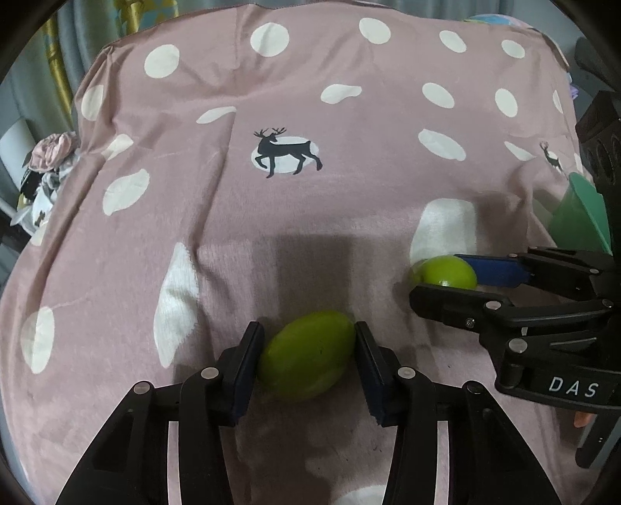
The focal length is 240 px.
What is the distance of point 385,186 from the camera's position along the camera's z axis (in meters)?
0.19

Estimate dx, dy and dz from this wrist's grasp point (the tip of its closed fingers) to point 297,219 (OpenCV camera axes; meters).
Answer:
(-0.007, -0.063, 0.017)

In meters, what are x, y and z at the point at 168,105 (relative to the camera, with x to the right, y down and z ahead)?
(-0.241, -0.276, 0.292)

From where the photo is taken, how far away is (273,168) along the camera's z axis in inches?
8.15

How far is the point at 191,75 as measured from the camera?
0.27 m

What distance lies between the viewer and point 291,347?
9.4cm

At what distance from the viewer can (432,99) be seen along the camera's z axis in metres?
0.31

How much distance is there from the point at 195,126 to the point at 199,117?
0.127ft

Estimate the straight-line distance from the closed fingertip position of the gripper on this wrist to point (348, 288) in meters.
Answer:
0.03

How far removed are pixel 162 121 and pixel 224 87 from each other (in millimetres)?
117

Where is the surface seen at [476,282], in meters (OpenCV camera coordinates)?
(0.101, 0.010, 0.119)

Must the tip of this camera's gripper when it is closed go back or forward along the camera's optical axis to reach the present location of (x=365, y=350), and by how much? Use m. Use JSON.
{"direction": "back", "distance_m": 0.036}

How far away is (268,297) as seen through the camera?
128mm

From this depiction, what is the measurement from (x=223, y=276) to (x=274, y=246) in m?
0.03

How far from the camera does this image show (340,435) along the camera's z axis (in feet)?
0.33

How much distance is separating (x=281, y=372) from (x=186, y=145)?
11.07 inches

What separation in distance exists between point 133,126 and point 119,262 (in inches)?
11.73

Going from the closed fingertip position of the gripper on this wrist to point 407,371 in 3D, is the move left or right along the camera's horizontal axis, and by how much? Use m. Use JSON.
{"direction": "right", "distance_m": 0.036}

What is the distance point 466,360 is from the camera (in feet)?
0.38

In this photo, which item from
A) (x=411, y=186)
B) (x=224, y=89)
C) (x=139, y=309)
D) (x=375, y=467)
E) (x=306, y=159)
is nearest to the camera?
(x=375, y=467)

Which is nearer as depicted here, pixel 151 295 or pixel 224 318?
pixel 224 318

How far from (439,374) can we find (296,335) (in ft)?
0.29

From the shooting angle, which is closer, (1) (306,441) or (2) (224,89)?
(1) (306,441)

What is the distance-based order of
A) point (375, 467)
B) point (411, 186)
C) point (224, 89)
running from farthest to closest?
1. point (224, 89)
2. point (411, 186)
3. point (375, 467)

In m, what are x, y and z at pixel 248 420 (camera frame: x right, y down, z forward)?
(-0.030, 0.078, 0.100)

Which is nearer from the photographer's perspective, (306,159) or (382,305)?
(382,305)

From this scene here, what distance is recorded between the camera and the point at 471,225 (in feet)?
0.49
